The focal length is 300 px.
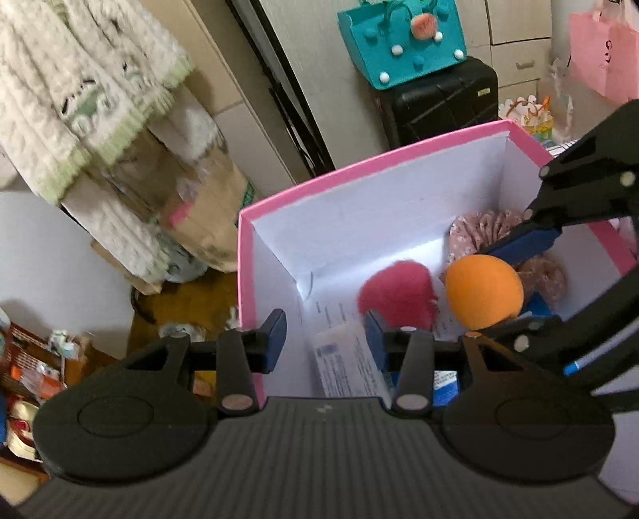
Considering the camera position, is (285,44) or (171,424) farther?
(285,44)

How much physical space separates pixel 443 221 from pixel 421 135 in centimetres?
60.3

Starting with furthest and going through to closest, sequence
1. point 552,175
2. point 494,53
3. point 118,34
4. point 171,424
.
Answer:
point 494,53
point 118,34
point 552,175
point 171,424

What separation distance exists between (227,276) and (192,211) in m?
0.495

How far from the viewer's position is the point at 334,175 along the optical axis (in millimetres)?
187

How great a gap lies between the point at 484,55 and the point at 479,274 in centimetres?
104.8

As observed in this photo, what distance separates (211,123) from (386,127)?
0.582m

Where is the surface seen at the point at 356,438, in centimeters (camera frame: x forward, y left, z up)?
(4.7, -0.6, -3.6)

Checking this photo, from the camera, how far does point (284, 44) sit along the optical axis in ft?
2.236

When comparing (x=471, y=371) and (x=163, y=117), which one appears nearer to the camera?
(x=471, y=371)

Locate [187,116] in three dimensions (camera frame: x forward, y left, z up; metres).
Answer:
(0.820, 0.433, 0.417)

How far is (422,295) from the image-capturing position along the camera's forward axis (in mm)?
203

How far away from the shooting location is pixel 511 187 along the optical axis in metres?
0.197

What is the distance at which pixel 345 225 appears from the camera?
0.728 ft

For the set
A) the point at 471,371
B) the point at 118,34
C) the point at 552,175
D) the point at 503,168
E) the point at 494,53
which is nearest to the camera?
the point at 471,371

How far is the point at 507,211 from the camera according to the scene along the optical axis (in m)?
0.206

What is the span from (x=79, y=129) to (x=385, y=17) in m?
0.702

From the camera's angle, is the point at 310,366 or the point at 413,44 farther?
the point at 413,44

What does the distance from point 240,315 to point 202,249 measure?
79.9 cm

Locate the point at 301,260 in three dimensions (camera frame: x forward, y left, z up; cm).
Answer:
(24.5, 1.7, -1.1)

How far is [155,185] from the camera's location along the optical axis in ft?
3.375

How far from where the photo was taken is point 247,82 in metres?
0.902

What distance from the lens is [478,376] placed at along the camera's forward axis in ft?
0.219
